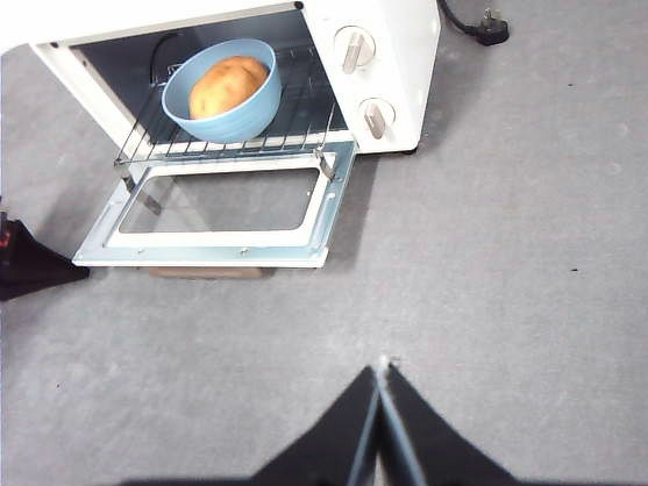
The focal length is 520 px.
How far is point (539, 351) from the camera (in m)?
0.429
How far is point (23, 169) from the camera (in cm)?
75.9
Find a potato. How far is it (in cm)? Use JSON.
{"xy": [228, 85], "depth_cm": 50.3}
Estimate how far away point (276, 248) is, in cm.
51.2
